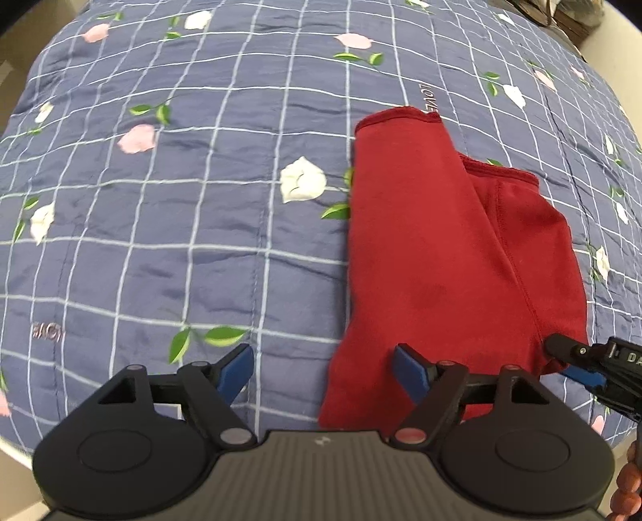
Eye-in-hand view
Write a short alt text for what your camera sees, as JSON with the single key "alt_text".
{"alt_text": "A folded red garment on a blue checked quilt with flowers and leaves, seen above a black gripper."}
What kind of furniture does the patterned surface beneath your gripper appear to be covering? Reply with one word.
Bed
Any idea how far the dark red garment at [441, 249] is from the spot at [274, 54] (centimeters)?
About 31.1 cm.
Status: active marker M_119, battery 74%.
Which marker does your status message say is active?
The active marker is M_119.
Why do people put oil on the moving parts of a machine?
Oil reduces friction and wear, so the parts move more smoothly and last longer.
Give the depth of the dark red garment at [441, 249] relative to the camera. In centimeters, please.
About 20.1 cm.
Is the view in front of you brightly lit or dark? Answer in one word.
Bright
